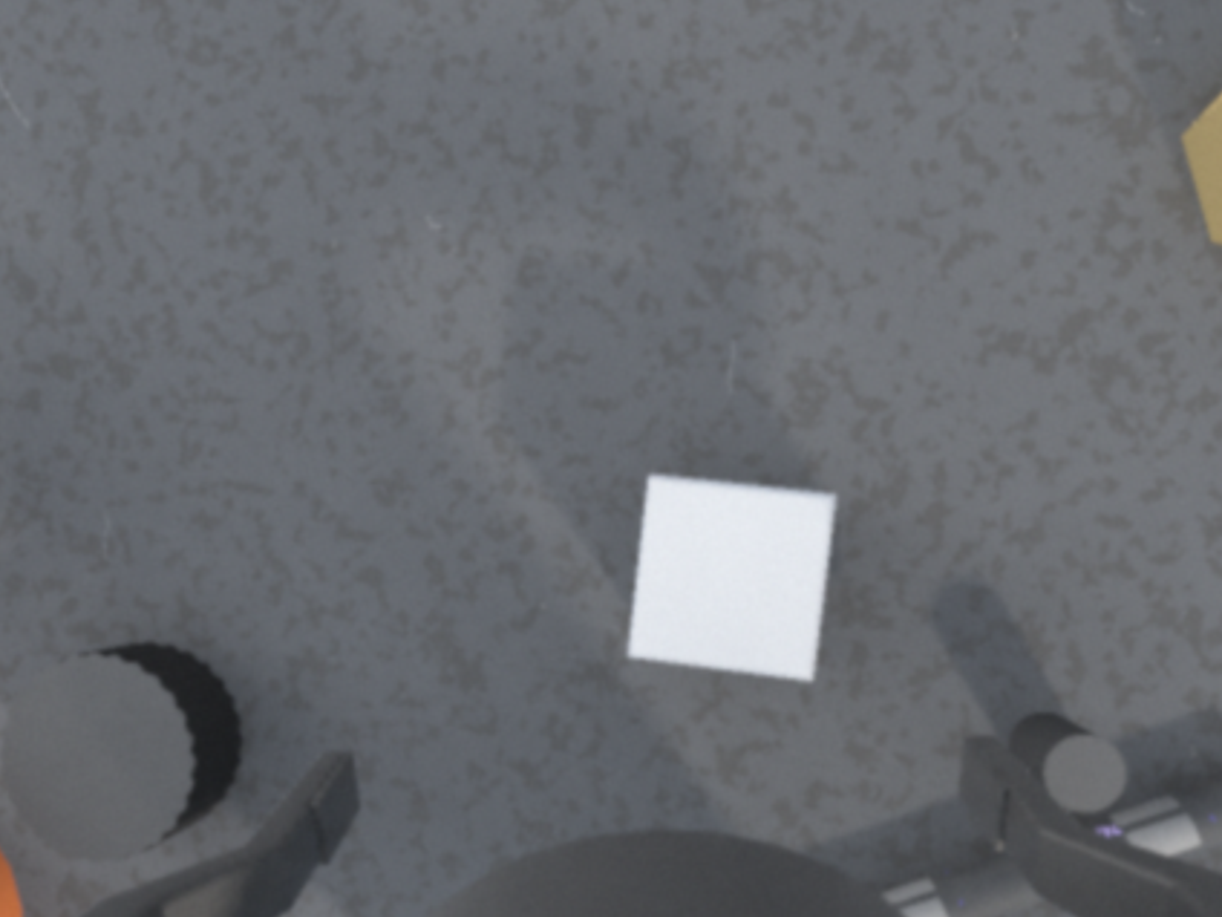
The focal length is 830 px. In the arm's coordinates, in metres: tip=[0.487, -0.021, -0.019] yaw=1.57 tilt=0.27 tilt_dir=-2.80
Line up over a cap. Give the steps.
Cap: pixel (1067, 759)
Spot straight below the gripper: (669, 727)
Offset right in the picture ≈ 0.076 m
Offset up in the picture ≈ -0.001 m
Picture right, in the arm's axes = (cos(yaw), sin(yaw)) = (cos(1.57), sin(1.57)) = (0.001, 1.000)
Picture up, in the arm's axes = (-sin(yaw), cos(yaw)) = (-1.000, 0.001)
Move = offset right * picture right + offset up * picture up = 0.076 * (0.001, 1.000) + (-0.001) * (-1.000, 0.001) = (0.001, 0.076) m
Target = tip + move = (0.487, -0.021) + (0.001, 0.076) = (0.488, 0.055) m
Distance to move = sqrt(0.001^2 + 0.076^2) = 0.076 m
Lined up already (within 0.02 m)? 0.076 >= 0.02, so no
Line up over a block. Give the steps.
Block: pixel (730, 575)
Spot straight below the gripper: (669, 727)
Offset right in the picture ≈ 0.014 m
Offset up in the picture ≈ 0.035 m
Picture right, in the arm's axes = (cos(yaw), sin(yaw)) = (cos(1.57), sin(1.57)) = (0.001, 1.000)
Picture up, in the arm's axes = (-sin(yaw), cos(yaw)) = (-1.000, 0.001)
Move = offset right * picture right + offset up * picture up = 0.014 * (0.001, 1.000) + 0.035 * (-1.000, 0.001) = (-0.035, 0.014) m
Target = tip + move = (0.487, -0.021) + (-0.035, 0.014) = (0.452, -0.007) m
Distance to move = sqrt((-0.035)^2 + 0.014^2) = 0.038 m
Lined up already (within 0.02 m)? 0.038 >= 0.02, so no
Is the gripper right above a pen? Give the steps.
Pen: pixel (1145, 826)
Spot straight below the gripper: (669, 727)
Offset right in the picture ≈ 0.094 m
Offset up in the picture ≈ -0.017 m
Picture right, in the arm's axes = (cos(yaw), sin(yaw)) = (cos(1.57), sin(1.57)) = (0.001, 1.000)
Picture up, in the arm's axes = (-sin(yaw), cos(yaw)) = (-1.000, 0.001)
Move = offset right * picture right + offset up * picture up = 0.094 * (0.001, 1.000) + (-0.017) * (-1.000, 0.001) = (0.017, 0.094) m
Target = tip + move = (0.487, -0.021) + (0.017, 0.094) = (0.504, 0.073) m
Distance to move = sqrt(0.017^2 + 0.094^2) = 0.096 m
Lined up (within 0.02 m)? 0.096 >= 0.02, so no
